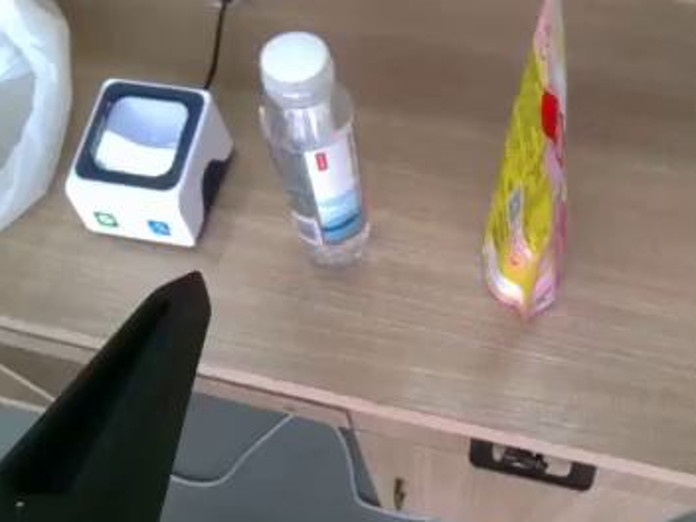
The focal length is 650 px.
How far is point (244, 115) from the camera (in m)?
0.58
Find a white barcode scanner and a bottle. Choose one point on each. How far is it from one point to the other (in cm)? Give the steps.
White barcode scanner: at (157, 145), depth ~ 49.7 cm
Bottle: at (305, 107), depth ~ 36.2 cm
Difference across the image ~ 13.7 cm
Depth difference = 49.7 - 36.2 = 13.5 cm
Straight-line distance = sqrt(difference across the image**2 + depth difference**2) = sqrt(13.7**2 + 13.5**2) = 19.2 cm
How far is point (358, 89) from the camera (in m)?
0.59
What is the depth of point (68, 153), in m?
0.57
